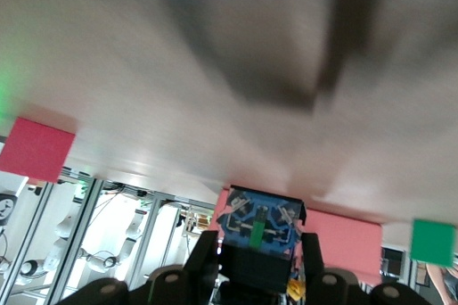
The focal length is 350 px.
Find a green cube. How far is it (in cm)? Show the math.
Pixel: (433, 241)
Edges: (412, 241), (454, 245)
Apparent size = sqrt((454 - 412)**2 + (245 - 241)**2) = 42 px
Real size ~ 4.8 cm
Distance = focal length * real size / apparent size = 350 * 4.8 / 42 = 40.0 cm
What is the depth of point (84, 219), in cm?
125.6
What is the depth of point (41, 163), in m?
0.370
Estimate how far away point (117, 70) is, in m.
0.165
